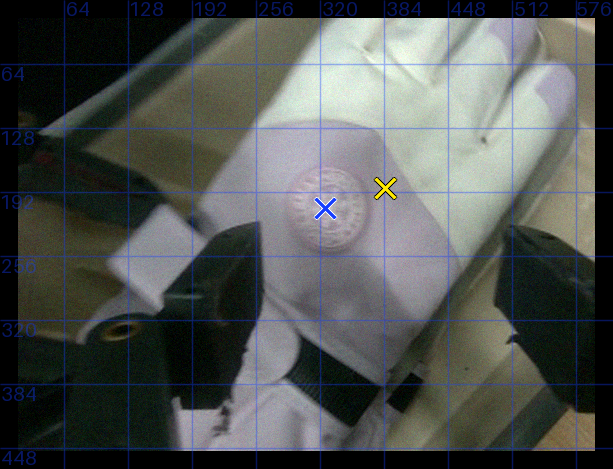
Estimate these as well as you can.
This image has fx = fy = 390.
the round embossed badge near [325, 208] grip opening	2.7 centimetres
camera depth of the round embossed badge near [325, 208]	13.5 centimetres
